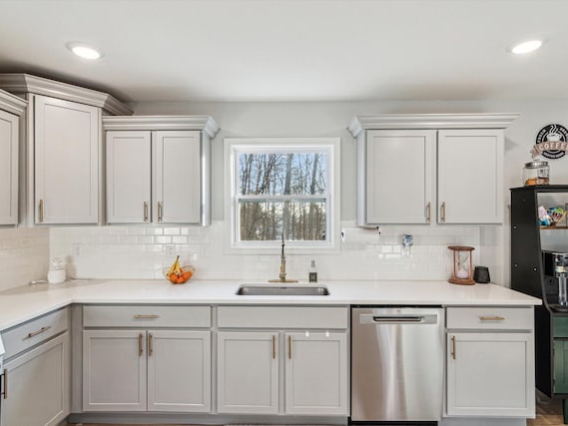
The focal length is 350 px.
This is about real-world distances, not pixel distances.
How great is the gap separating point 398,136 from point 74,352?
280cm

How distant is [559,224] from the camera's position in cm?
283

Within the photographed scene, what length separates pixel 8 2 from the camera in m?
1.63

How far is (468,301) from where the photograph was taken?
2334 millimetres

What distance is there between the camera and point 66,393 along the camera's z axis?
232 centimetres

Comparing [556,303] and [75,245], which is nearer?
[556,303]

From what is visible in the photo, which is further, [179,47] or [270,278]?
[270,278]

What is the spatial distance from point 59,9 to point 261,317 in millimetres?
2043

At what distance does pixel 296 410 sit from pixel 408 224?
1.57 metres

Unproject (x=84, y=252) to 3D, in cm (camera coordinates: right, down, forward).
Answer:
(-174, 35, 304)

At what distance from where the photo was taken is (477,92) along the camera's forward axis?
2782mm

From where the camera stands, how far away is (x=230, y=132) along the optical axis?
9.99 feet

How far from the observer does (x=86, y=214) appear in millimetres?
2583

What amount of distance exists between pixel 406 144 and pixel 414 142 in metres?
0.06

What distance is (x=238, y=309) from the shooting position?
2.37m

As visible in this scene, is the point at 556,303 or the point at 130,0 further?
the point at 556,303

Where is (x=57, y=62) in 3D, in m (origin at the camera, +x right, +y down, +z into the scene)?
(-1.46, -0.97, 2.25)

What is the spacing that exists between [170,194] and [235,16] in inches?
56.7

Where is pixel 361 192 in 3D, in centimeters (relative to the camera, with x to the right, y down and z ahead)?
(63, -17, 280)

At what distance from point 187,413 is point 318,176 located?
2.11 m

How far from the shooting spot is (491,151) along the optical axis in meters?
2.66

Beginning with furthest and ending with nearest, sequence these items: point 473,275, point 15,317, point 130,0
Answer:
1. point 473,275
2. point 15,317
3. point 130,0

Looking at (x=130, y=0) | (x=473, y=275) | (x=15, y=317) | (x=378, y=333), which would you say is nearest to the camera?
(x=130, y=0)
